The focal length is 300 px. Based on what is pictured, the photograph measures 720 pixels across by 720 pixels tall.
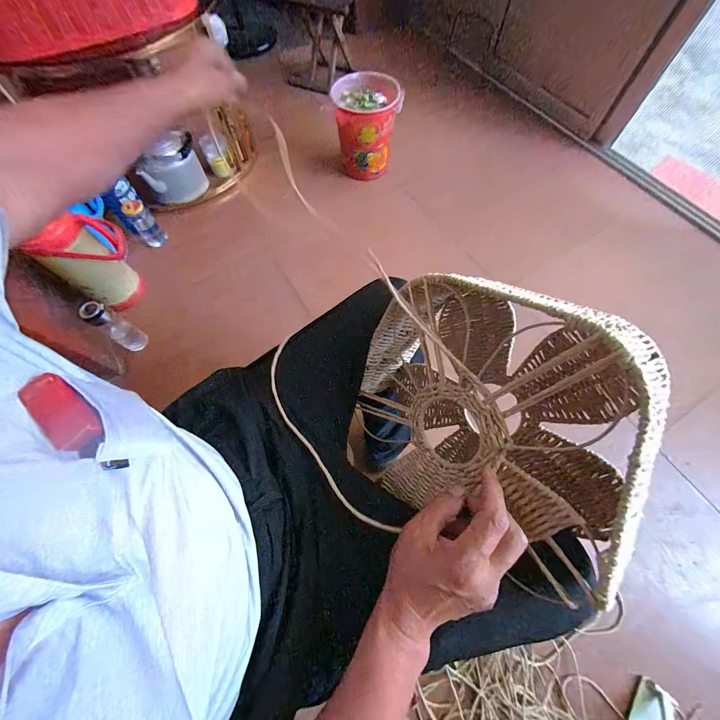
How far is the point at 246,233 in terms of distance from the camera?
1.267m

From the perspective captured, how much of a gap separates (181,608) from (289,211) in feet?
4.407

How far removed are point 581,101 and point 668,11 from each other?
0.287 m

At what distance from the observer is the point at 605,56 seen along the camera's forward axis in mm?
1112

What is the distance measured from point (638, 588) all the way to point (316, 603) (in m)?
0.823

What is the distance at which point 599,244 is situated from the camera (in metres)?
1.300

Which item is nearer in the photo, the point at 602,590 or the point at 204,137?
the point at 602,590

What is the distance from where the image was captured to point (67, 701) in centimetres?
15.7

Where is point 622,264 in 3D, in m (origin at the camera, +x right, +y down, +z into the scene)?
(1.078, -0.391, 1.248)

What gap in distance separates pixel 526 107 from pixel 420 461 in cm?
172.3

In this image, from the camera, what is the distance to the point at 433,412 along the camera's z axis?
0.498 metres

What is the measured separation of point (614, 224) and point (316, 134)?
1249 millimetres

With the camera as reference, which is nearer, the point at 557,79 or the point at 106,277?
the point at 106,277

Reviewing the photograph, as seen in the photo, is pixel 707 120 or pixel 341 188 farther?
pixel 707 120

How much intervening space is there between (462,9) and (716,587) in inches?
86.01

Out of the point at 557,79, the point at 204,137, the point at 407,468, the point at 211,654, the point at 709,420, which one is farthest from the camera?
the point at 557,79

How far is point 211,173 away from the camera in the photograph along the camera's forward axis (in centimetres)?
121.1

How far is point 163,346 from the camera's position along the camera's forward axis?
3.414 ft

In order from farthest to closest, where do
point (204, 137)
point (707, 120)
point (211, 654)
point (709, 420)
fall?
point (707, 120) → point (204, 137) → point (709, 420) → point (211, 654)

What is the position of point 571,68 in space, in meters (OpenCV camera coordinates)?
(0.835, -1.151, 1.199)

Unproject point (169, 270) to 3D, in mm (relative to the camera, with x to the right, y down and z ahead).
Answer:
(-716, -338, 1143)

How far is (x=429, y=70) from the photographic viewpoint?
4.986 ft

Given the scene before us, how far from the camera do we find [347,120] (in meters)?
1.060
